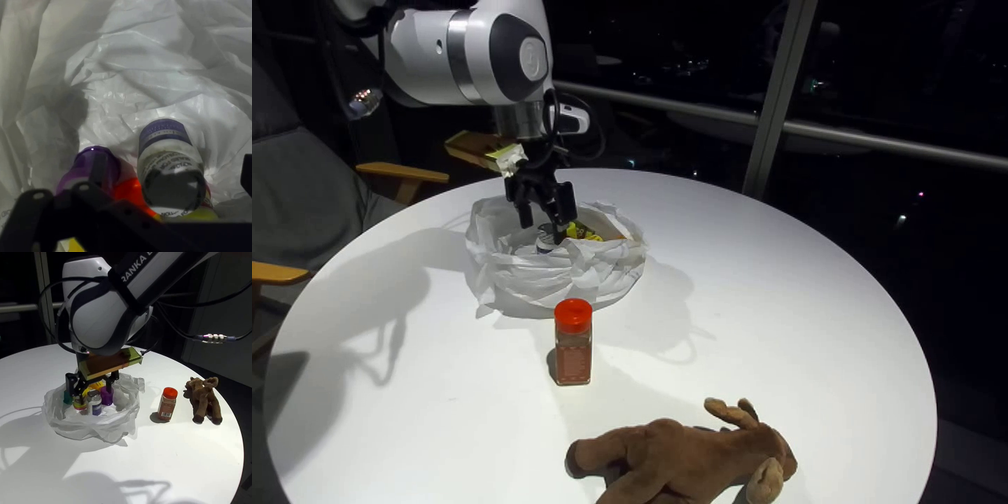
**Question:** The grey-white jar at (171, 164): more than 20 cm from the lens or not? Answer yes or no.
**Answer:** no

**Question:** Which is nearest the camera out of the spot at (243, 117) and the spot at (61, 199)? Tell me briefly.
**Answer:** Looks like the spot at (61, 199).

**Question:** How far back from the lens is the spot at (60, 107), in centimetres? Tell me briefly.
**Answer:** Estimated at 22.9 cm.

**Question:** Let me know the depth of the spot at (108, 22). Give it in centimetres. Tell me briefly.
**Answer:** Roughly 20.7 cm from the viewpoint.

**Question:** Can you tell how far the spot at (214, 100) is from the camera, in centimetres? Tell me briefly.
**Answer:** 21.4 cm from the camera.

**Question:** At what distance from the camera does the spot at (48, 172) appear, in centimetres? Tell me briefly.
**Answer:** 23.9 cm.

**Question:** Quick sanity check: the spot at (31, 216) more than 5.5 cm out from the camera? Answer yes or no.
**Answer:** yes

